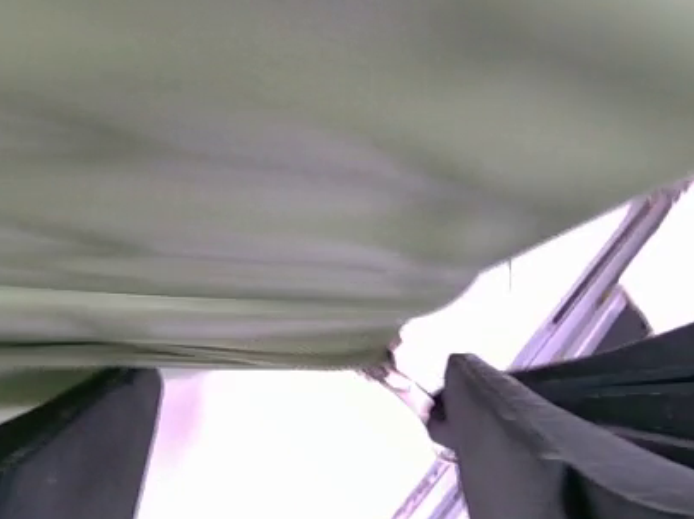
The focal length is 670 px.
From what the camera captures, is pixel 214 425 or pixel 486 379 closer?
pixel 486 379

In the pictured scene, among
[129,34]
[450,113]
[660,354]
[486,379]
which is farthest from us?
[660,354]

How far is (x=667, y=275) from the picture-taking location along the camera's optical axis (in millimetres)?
544

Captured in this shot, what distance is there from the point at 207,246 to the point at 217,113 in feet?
0.10

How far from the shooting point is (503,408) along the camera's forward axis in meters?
0.11

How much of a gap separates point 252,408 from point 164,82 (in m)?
0.22

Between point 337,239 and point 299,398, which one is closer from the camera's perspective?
point 337,239

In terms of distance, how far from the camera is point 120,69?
0.244 ft

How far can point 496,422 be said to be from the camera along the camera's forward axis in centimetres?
10.9

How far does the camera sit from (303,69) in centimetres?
8.1

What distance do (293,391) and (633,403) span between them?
173 millimetres

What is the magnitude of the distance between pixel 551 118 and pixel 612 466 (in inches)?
1.91

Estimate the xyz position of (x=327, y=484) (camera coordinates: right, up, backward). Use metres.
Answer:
(-0.009, -0.100, -0.293)

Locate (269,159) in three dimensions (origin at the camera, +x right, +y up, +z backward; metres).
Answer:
(-0.011, 0.014, -0.093)

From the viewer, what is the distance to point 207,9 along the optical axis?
0.07 meters

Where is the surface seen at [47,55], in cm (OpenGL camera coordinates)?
(-3.2, 2.2, -7.1)

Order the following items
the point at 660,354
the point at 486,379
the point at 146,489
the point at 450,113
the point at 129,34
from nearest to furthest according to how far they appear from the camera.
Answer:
the point at 129,34, the point at 450,113, the point at 486,379, the point at 660,354, the point at 146,489

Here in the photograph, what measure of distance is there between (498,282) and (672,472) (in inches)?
13.38

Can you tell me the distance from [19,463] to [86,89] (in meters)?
0.05

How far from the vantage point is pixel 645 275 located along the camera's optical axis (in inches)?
20.53

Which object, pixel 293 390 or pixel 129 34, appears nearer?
pixel 129 34

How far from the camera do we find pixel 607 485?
73 mm

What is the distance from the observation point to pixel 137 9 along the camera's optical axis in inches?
2.71
